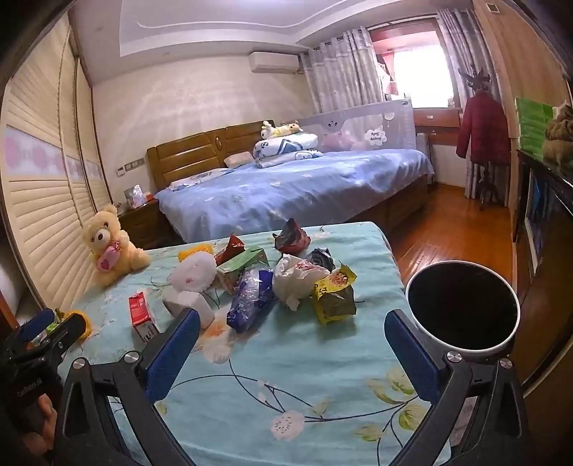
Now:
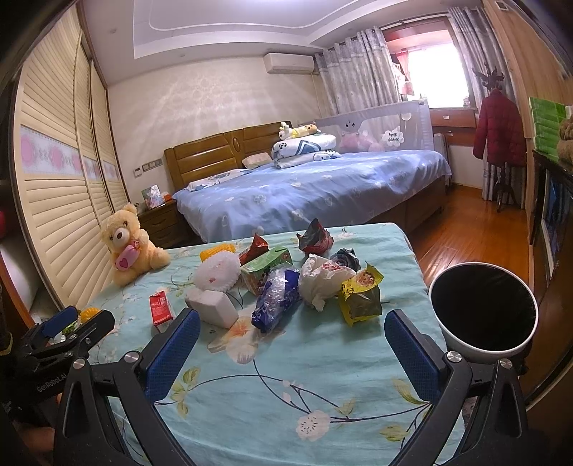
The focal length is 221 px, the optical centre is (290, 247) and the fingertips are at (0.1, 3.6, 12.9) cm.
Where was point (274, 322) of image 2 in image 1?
[249, 323]
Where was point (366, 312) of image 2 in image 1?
[340, 311]
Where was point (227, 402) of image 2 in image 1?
[204, 402]
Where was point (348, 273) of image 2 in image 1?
[322, 273]
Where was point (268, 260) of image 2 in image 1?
[244, 260]
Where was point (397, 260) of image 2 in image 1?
[373, 259]
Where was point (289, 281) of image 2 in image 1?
[264, 281]
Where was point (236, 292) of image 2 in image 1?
[213, 293]
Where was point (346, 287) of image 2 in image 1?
[319, 287]
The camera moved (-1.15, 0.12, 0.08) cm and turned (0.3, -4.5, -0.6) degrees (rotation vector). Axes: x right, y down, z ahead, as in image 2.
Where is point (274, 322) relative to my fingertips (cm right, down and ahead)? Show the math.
Same point in image 1: (249, 323)
Lens distortion: small
Without the rotation = (249, 323) rotated by (-0.3, 4.5, 0.6) degrees = (266, 323)
Shift in x = 266 - 274 = -8 px, too small to triangulate
Depth by eye ~ 24.9 cm
Right of the camera ~ -1.9 cm
Down from the camera ~ 8.9 cm
From the fingertips = (right, down, depth) - fingertips = (-1.9, 8.9, 24.9) - (0.1, 3.6, 12.9) = (-2.0, 5.3, 12.0) cm
If I closed now, would that point be between the fingertips? no
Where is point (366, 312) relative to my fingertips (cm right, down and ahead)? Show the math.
Same point in image 1: (340, 311)
Lens distortion: small
Without the rotation = (340, 311) rotated by (-0.3, 4.5, 0.6) degrees = (358, 314)
Shift in x = 358 - 366 = -8 px, too small to triangulate
Depth by eye ~ 21.7 cm
Right of the camera ~ 8.0 cm
Down from the camera ~ 6.9 cm
From the fingertips = (right, down, depth) - fingertips = (8.0, 6.9, 21.7) - (0.1, 3.6, 12.9) = (7.9, 3.3, 8.8) cm
If I closed now, would that point be between the fingertips? no
